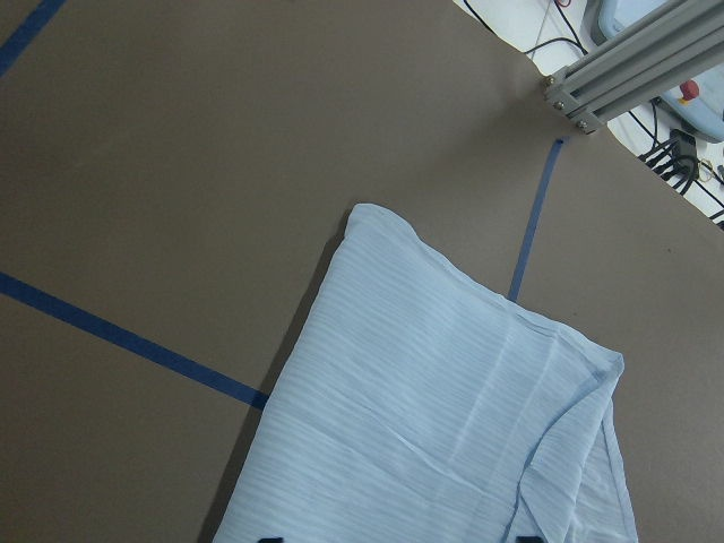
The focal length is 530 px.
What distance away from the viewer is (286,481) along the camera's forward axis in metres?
0.330

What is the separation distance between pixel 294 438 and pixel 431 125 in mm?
280

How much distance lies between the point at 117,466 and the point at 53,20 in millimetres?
273

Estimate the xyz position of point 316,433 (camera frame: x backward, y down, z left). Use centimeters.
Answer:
(-34.6, 10.5, 3.0)

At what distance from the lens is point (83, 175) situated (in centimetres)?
31.6

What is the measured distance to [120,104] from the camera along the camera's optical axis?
334mm

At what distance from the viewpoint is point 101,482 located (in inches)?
11.36

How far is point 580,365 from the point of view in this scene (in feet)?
1.566

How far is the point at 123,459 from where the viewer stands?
0.295 metres

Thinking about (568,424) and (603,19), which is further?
(603,19)

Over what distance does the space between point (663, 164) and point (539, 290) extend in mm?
364

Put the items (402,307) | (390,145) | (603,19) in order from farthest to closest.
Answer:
1. (603,19)
2. (390,145)
3. (402,307)

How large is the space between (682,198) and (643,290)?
14.9cm

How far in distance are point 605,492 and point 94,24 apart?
0.534m

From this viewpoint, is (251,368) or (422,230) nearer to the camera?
(251,368)

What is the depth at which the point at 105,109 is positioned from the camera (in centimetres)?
32.9

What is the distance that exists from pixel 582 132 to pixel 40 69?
479 mm

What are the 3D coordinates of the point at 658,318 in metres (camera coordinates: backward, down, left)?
(-0.545, 0.046, -0.307)

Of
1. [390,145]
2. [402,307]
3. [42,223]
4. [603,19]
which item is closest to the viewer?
[42,223]

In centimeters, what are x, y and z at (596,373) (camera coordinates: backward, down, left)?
(-48.5, 9.2, -21.6)

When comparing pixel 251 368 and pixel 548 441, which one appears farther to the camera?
pixel 548 441

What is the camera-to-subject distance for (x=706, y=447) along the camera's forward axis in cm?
54.0

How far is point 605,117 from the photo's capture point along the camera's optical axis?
0.515 metres
